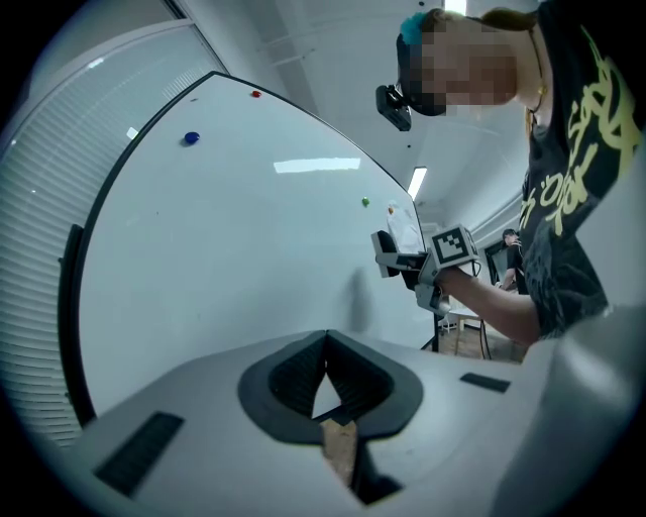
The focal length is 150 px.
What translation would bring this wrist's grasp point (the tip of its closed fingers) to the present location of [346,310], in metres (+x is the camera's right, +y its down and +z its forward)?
(0.043, 0.073, 0.225)

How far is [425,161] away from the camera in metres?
2.472

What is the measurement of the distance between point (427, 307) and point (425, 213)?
442.2 centimetres

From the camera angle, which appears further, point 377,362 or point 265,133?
point 265,133

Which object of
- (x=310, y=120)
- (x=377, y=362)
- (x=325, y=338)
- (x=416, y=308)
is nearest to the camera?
(x=377, y=362)

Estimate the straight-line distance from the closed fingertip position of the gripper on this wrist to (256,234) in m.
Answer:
0.215

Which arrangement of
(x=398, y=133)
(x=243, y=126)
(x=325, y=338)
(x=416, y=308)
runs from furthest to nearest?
(x=398, y=133), (x=416, y=308), (x=243, y=126), (x=325, y=338)

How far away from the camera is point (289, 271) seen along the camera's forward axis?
0.277 meters

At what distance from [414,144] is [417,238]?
2.836 m

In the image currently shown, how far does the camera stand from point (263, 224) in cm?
27.0

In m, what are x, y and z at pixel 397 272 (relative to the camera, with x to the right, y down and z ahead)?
(0.166, 0.039, 0.327)

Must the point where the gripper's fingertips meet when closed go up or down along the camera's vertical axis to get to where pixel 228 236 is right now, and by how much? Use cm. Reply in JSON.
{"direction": "up", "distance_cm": 8.4}

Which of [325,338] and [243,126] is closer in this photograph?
[325,338]

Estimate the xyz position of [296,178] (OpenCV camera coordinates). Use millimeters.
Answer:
(-68, -188, 346)

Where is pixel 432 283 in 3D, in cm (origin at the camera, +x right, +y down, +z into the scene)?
(19.5, 5.1, 23.9)

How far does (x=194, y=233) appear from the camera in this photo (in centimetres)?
19.4

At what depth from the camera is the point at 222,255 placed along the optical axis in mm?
214

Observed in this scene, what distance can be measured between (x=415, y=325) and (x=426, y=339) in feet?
0.529

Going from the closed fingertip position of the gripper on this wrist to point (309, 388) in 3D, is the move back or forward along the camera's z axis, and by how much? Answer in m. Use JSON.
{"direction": "back", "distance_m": 0.031}

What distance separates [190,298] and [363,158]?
78.0 centimetres

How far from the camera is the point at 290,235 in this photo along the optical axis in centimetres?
29.7

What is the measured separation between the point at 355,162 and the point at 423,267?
0.513 metres

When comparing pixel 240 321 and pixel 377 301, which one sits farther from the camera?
pixel 377 301

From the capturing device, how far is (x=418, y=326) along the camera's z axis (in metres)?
0.546

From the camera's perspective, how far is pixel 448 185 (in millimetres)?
2856

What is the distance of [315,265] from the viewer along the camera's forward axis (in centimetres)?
31.6

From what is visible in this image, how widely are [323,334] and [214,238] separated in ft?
0.733
